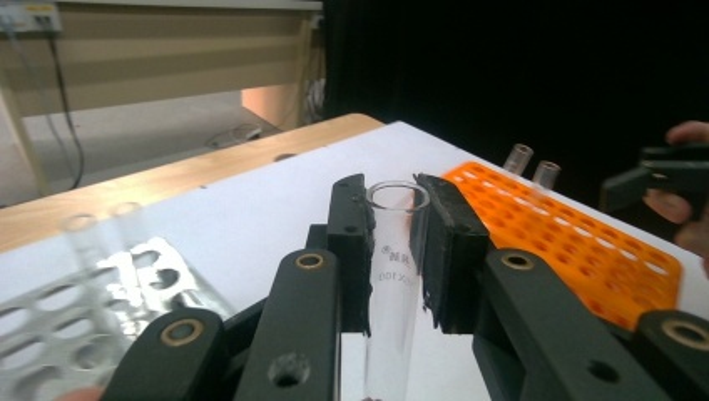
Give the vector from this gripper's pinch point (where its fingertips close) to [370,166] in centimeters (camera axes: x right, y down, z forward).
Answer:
(1.3, -5.1, 41.5)

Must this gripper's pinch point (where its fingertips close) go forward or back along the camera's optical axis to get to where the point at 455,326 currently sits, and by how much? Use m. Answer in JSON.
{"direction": "back", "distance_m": 0.025}

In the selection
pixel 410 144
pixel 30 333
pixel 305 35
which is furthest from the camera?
pixel 305 35

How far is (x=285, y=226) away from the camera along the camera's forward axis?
391 millimetres

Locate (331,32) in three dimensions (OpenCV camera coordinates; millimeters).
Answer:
(-89, -670, 1443)

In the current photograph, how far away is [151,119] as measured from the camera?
2063 millimetres

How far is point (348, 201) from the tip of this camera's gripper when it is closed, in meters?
0.019

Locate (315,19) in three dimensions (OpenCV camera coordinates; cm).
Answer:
(-19.2, -88.9, 177.3)

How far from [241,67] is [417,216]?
179.9cm

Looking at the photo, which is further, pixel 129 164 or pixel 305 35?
pixel 305 35

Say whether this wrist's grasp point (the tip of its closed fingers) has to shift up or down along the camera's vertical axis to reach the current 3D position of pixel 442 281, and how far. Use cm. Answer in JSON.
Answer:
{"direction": "down", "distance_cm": 1.7}

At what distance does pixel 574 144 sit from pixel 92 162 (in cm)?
190.0

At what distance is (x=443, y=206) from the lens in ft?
0.299

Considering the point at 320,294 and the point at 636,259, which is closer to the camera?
the point at 320,294

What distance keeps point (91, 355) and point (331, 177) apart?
0.343 meters

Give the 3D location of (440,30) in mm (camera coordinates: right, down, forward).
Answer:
(296, -582, 1239)

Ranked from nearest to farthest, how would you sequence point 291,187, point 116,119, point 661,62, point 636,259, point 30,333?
point 30,333, point 636,259, point 291,187, point 661,62, point 116,119

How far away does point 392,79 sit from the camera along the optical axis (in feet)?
4.808

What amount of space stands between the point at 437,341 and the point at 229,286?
182mm

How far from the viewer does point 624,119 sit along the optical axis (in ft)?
3.019

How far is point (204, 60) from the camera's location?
1549mm

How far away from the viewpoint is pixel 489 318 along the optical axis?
0.253ft

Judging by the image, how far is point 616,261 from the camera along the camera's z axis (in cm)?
34.3

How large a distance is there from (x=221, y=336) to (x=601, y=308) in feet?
1.171

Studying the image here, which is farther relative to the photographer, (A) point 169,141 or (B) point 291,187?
(A) point 169,141

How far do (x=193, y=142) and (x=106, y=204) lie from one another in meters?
1.619

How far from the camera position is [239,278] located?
1.060 feet
